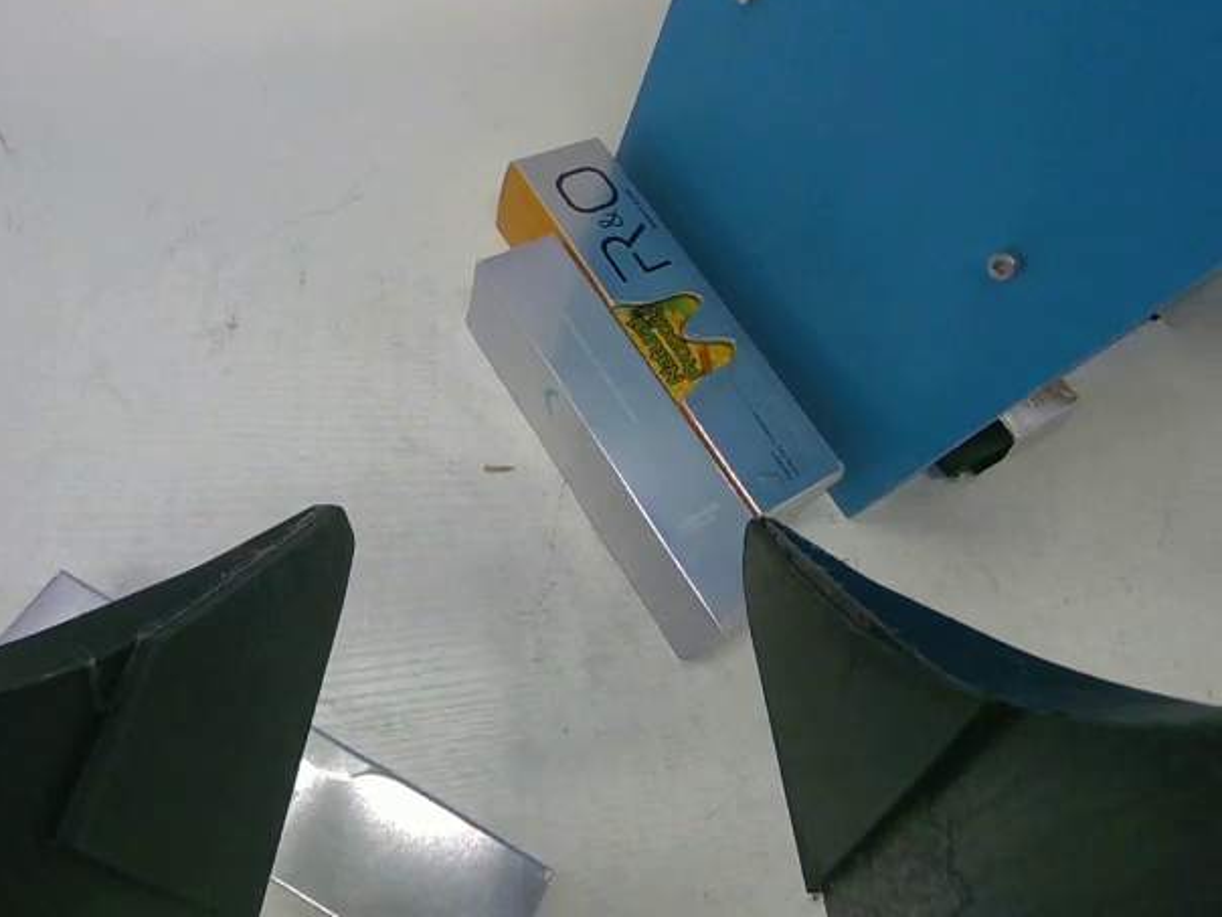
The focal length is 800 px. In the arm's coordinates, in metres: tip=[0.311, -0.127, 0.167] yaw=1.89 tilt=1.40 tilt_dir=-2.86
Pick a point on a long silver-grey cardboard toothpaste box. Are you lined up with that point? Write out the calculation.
Long silver-grey cardboard toothpaste box: pixel (670, 517)
Spot straight below the gripper: (460, 696)
Offset right in the image ≈ 0.065 m
Offset up in the image ≈ 0.056 m
Image right, in the arm's axes = (cos(yaw), sin(yaw)) = (cos(1.89), sin(1.89)) = (-0.314, 0.949)
Image up, in the arm's axes = (-sin(yaw), cos(yaw)) = (-0.949, -0.314)
Move = offset right × image right + offset up × image up = 0.065 × (-0.314, 0.949) + 0.056 × (-0.949, -0.314) = (-0.074, 0.044) m
Goal = tip + move = (0.311, -0.127) + (-0.074, 0.044) = (0.237, -0.083) m
Distance to move = √((-0.074)² + 0.044²) = 0.086 m
Lined up (within 0.02 m)? 0.086 ≥ 0.02, so no
